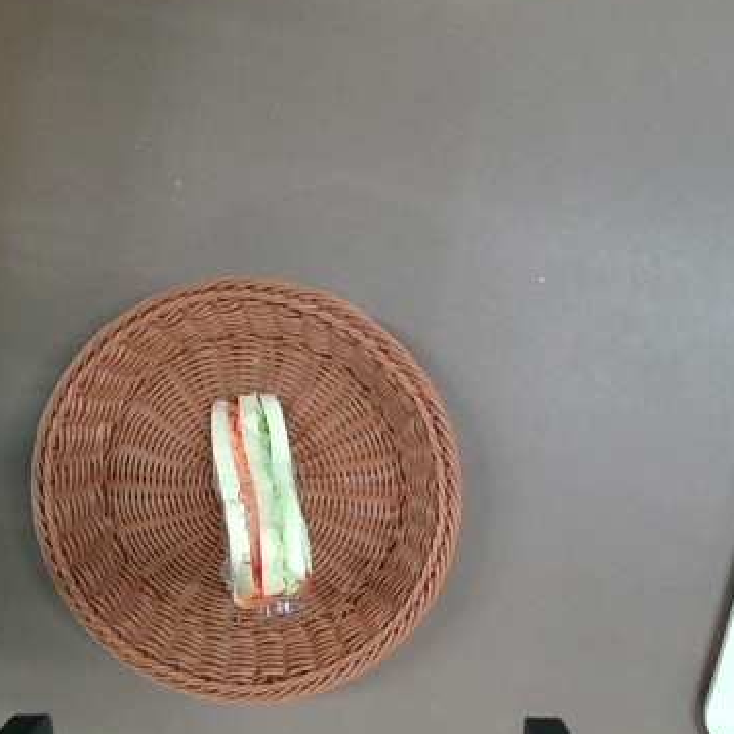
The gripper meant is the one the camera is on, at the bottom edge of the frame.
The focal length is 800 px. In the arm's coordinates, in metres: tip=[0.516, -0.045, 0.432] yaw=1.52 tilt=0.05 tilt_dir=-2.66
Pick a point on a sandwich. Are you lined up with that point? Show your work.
Sandwich: pixel (269, 554)
Going straight down, the gripper lands at: (349, 477)
Offset right in the picture ≈ -0.046 m
Offset up in the picture ≈ -0.035 m
Picture right, in the arm's axes = (cos(yaw), sin(yaw)) = (cos(1.52), sin(1.52)) = (0.051, 0.999)
Picture up, in the arm's axes = (-sin(yaw), cos(yaw)) = (-0.999, 0.051)
Move = offset right * picture right + offset up * picture up = -0.046 * (0.051, 0.999) + (-0.035) * (-0.999, 0.051) = (0.033, -0.048) m
Goal = tip + move = (0.516, -0.045) + (0.033, -0.048) = (0.549, -0.093) m
Length of the move = sqrt(0.033^2 + (-0.048)^2) = 0.058 m
Lined up (within 0.02 m)? 0.058 >= 0.02, so no
